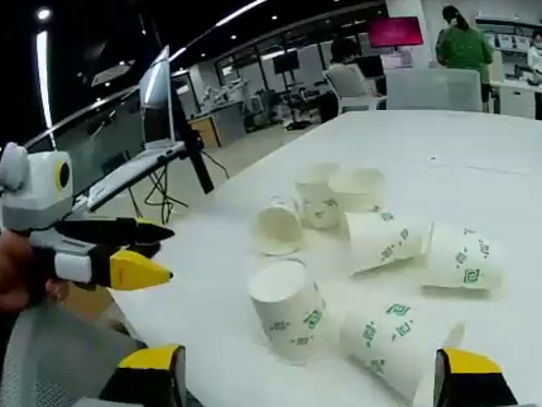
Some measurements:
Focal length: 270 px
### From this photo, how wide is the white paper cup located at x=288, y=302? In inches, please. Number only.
2.1

